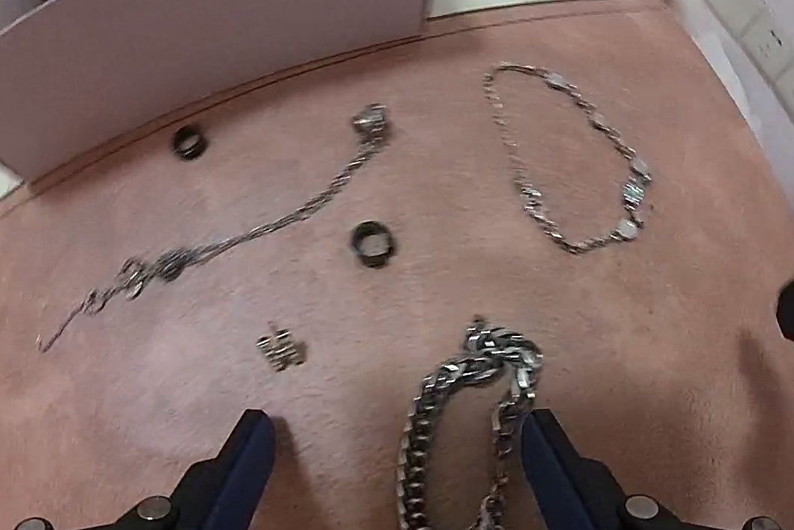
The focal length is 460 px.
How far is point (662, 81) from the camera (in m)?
0.163
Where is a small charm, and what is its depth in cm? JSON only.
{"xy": [276, 346], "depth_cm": 13.0}
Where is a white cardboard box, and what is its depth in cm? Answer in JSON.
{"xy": [36, 80], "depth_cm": 10.1}
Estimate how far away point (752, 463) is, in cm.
12.2
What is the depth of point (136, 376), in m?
0.126
